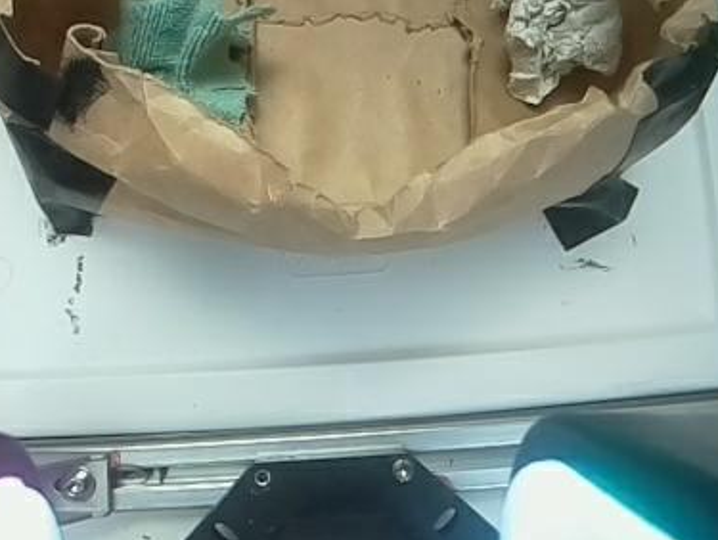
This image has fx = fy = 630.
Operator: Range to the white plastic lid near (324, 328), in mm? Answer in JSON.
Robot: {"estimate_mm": 291}
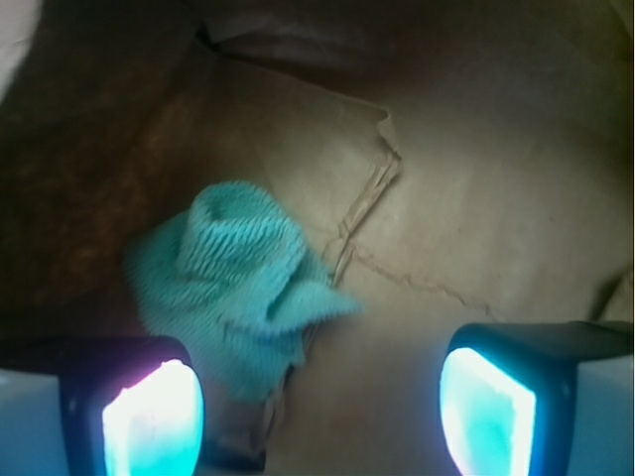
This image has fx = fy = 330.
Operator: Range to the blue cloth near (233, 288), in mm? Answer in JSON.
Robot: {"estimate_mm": 116}
